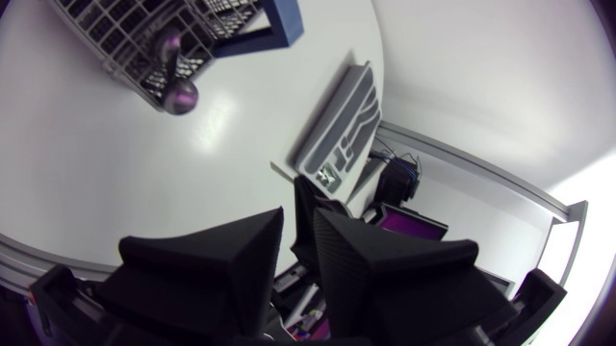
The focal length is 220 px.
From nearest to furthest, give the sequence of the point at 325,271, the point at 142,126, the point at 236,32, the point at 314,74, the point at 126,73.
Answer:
the point at 325,271 → the point at 126,73 → the point at 236,32 → the point at 142,126 → the point at 314,74

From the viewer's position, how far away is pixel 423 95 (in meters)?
0.88

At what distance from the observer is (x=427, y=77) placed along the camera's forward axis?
29.92 inches

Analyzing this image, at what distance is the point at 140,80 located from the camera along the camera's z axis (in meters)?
0.12

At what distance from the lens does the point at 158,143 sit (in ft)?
0.83

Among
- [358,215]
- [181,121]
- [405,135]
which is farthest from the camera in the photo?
[358,215]

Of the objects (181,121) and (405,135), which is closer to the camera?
(181,121)

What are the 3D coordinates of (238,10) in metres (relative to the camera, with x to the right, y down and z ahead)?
(-0.054, -0.130, 0.156)

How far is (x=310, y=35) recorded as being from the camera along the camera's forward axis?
0.41 m

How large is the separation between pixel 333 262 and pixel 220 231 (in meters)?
0.04

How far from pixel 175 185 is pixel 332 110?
38.7 cm

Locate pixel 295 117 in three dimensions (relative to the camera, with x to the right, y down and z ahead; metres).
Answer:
(-0.007, -0.085, 0.469)

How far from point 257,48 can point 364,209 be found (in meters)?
1.37

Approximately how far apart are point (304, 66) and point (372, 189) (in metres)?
1.10

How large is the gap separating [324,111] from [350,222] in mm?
484

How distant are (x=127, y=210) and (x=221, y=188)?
0.18 meters

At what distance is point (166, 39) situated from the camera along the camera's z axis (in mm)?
112

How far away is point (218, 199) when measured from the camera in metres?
0.38

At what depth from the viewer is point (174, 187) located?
29.5cm

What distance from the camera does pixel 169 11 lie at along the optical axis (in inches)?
4.45

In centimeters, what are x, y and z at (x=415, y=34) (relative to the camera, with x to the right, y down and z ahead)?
(40.7, -43.0, 59.6)

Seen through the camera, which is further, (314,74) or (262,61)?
(314,74)

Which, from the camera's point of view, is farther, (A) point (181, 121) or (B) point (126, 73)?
(A) point (181, 121)
